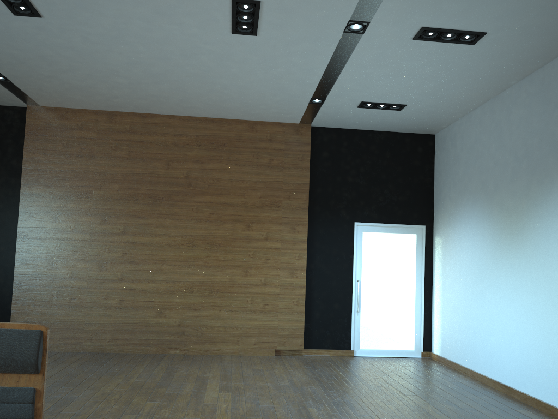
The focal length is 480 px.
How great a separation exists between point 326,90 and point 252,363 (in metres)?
3.90

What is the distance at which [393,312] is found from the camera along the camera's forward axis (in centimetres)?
791

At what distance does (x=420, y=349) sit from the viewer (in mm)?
7881

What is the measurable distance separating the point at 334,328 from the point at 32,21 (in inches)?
227

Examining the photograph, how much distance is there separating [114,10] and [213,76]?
5.44 feet

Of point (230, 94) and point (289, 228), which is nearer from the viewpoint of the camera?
point (230, 94)

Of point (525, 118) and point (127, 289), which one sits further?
point (127, 289)

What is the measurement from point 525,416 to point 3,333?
4795 millimetres

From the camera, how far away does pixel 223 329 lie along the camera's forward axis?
749 cm

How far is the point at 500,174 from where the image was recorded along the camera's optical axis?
6089mm

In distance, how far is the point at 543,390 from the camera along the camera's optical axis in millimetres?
5085

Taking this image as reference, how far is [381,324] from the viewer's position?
25.8 ft

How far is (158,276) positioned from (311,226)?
100 inches

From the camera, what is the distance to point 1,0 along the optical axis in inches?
172

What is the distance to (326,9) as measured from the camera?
4.33 meters

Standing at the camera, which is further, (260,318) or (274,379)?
(260,318)

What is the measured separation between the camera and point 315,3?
4.24 metres

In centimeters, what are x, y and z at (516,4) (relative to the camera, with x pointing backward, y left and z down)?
(-412, -203, -194)

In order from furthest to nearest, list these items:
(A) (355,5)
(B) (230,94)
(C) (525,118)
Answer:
(B) (230,94)
(C) (525,118)
(A) (355,5)

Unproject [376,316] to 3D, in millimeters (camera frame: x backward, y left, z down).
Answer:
(-7873, -1586, 1374)

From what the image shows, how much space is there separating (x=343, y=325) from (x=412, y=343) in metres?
1.20

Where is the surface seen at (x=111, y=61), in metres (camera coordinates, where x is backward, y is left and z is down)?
(-5.67, 1.97, -1.99)

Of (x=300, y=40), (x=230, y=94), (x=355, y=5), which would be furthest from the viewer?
(x=230, y=94)
